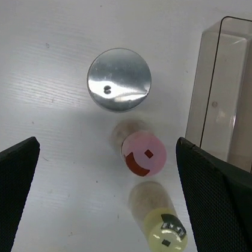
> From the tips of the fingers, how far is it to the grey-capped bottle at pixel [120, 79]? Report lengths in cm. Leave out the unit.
7.8
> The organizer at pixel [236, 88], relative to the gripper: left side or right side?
right
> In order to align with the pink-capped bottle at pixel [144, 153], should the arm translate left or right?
right
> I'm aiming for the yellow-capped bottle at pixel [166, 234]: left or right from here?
right
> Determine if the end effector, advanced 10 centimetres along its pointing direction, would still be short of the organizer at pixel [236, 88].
yes
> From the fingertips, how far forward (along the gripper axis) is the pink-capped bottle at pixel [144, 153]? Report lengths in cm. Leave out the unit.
5.0
